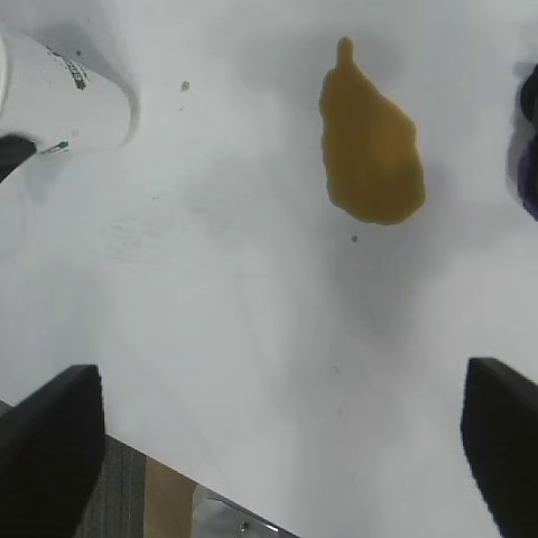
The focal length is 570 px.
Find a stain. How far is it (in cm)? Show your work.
Position in the image: (372, 161)
Opposite edges: (358, 68), (382, 223)
Size in pixels = √((382 − 358)² + (223 − 68)²) = 157 px
Real size ≈ 9.4 cm
Distance from the camera = focal length × real size ÷ size in pixels = 570 × 9.4 ÷ 157 = 34.1 cm
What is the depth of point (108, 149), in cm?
45.6
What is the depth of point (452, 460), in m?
0.327
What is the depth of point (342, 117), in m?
0.353
